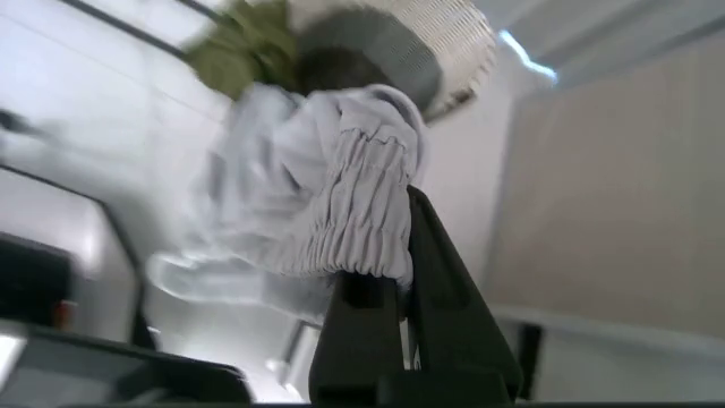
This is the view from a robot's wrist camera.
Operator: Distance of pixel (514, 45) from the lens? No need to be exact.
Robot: Roughly 56in from the viewpoint.
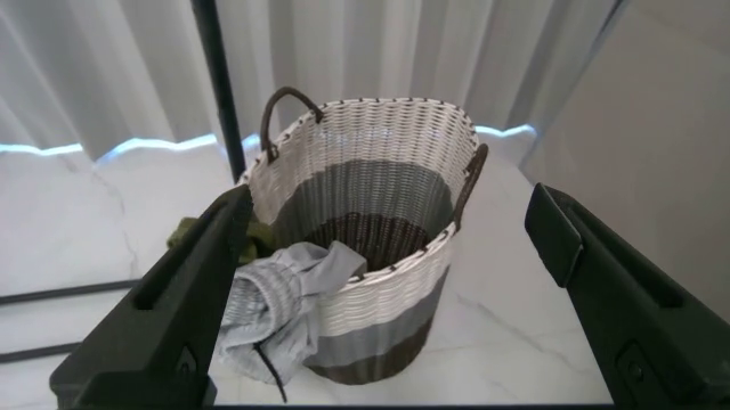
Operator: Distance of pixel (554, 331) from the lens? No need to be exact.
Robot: Roughly 34in from the viewpoint.
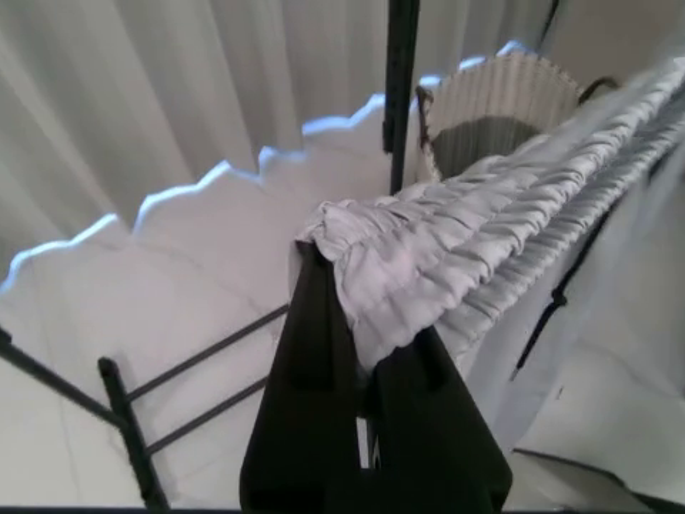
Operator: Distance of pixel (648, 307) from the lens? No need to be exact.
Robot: Roughly 45in from the viewpoint.
